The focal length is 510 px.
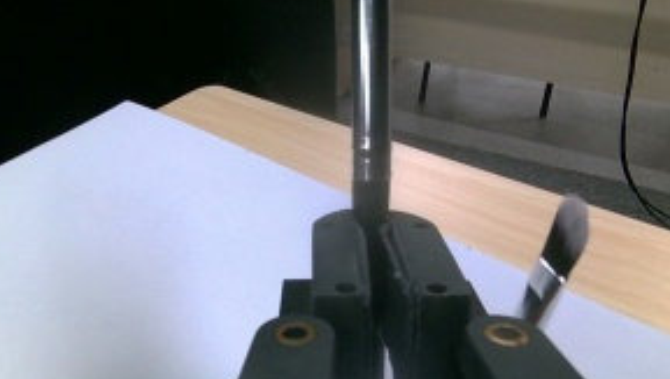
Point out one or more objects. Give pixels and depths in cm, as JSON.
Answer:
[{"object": "upright brush handle", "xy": [368, 94], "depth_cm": 10.9}]

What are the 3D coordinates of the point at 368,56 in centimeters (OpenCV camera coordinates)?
(0.7, -2.8, 10.8)

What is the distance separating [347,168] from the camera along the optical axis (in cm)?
41.9

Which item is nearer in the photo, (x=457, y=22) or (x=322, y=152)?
(x=322, y=152)

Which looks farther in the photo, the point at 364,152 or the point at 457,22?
the point at 457,22

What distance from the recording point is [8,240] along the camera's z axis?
35.4 cm

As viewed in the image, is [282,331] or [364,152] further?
[364,152]

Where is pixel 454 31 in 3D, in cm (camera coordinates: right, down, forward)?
(33.2, -43.8, 143.8)

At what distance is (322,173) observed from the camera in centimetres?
41.6

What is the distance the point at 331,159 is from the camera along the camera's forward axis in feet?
1.417

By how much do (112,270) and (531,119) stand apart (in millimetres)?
1604

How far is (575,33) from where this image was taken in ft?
4.077

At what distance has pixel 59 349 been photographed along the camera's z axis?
27.0 cm

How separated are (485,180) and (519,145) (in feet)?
4.199

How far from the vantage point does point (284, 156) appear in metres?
0.442

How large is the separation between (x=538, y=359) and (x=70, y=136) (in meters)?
0.497

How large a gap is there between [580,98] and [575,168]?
0.418 m

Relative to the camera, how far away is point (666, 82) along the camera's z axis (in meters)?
1.188
